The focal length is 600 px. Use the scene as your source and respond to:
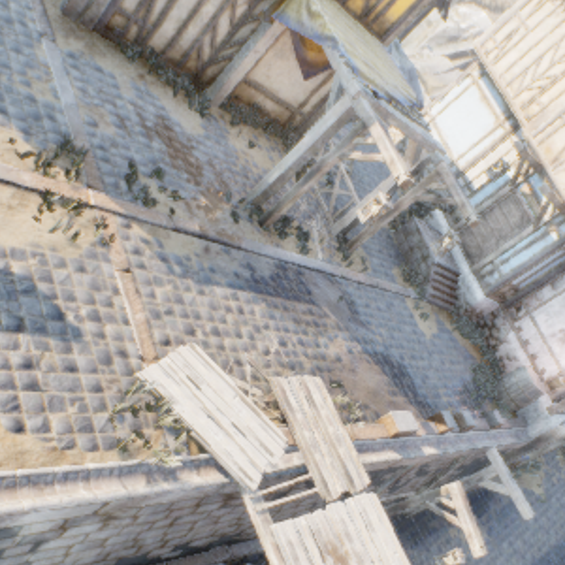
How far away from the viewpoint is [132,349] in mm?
7826

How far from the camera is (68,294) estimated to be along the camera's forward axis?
302 inches

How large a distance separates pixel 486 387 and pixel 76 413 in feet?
39.2

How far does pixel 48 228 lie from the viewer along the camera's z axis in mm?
8144

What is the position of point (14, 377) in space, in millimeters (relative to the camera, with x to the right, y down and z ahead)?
(-2788, 1047, 6443)

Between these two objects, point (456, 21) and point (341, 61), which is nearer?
point (341, 61)

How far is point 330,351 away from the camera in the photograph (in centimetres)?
1119

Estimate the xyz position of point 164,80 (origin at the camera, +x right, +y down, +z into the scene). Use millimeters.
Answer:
(-2233, -3789, 12798)

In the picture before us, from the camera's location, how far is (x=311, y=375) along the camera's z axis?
10.3 metres

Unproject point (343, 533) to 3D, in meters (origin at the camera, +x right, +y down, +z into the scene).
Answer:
(0.86, 3.53, 7.92)

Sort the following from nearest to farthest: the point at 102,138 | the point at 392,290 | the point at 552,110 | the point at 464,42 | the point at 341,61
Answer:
1. the point at 102,138
2. the point at 341,61
3. the point at 392,290
4. the point at 552,110
5. the point at 464,42

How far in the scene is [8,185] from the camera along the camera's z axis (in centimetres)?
814

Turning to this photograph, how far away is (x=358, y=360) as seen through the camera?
38.5 ft

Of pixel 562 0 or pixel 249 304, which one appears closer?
pixel 249 304

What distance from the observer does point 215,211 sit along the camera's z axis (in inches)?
444

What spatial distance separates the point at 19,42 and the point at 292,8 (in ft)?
15.7

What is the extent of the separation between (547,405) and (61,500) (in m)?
13.8

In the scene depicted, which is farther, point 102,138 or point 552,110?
point 552,110

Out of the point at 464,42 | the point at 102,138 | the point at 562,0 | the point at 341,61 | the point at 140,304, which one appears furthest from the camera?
the point at 464,42

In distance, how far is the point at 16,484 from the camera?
5673mm

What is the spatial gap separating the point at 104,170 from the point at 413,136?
5943mm

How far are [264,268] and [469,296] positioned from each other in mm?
7911

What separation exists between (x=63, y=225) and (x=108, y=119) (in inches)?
124
